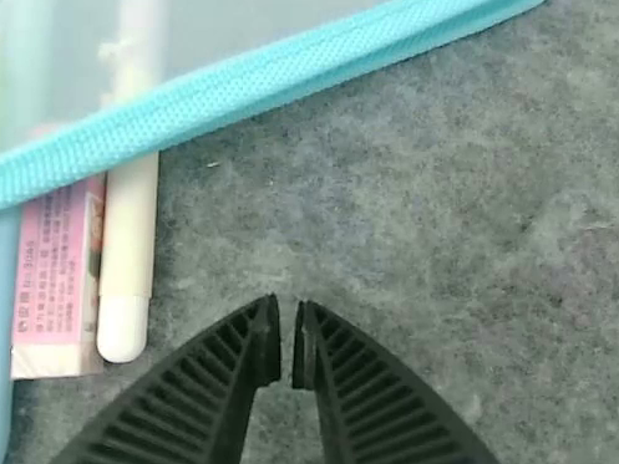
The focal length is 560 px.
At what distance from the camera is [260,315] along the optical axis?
0.410 ft

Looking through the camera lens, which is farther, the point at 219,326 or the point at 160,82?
the point at 160,82

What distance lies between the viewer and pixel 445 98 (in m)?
0.168

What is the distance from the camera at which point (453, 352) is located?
0.499 feet

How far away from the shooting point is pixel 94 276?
0.475 ft

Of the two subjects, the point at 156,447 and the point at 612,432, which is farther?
the point at 612,432

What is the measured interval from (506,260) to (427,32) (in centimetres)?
7.0

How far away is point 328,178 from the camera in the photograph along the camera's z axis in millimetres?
159

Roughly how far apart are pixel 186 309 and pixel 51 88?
0.071 meters

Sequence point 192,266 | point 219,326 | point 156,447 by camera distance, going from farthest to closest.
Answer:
point 192,266 > point 219,326 > point 156,447

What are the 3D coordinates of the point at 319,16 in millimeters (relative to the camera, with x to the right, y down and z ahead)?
(3, -65, 169)

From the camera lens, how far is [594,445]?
0.151m

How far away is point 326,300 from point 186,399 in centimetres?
5.9

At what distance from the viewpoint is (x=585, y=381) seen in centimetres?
15.4

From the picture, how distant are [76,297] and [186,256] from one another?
2.8 centimetres

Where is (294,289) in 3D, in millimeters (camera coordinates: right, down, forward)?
(-4, 15, 151)

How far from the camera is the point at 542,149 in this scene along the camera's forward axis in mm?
168

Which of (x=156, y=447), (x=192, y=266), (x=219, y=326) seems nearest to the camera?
(x=156, y=447)

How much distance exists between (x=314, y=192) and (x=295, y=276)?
2.5 centimetres

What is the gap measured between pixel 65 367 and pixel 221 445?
0.060 meters

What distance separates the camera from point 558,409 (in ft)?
0.497

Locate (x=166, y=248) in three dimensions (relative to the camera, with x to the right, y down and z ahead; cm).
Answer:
(-3.8, 0.4, 15.0)

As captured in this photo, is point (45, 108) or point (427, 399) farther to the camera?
point (45, 108)
